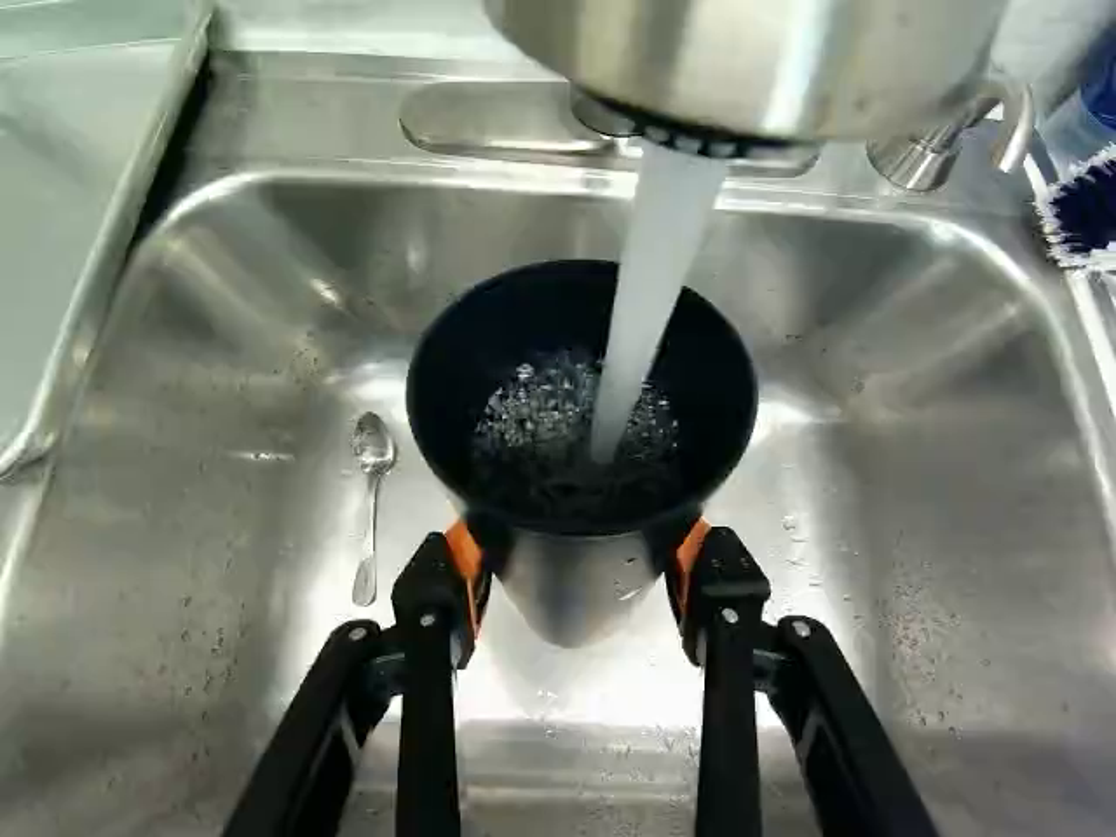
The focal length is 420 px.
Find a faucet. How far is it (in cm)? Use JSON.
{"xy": [916, 161], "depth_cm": 25.2}
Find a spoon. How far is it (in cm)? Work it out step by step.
Location: (374, 445)
Endpoints: (374, 412), (374, 598)
Span in pixels = 598 - 412 = 186 px
True span ~ 16.9 cm
Depth = focal length * true span / span in pixels = 420 * 16.9 / 186 = 38.2 cm
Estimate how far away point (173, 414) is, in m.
0.243
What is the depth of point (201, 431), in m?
0.265
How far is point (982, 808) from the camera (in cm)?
23.2
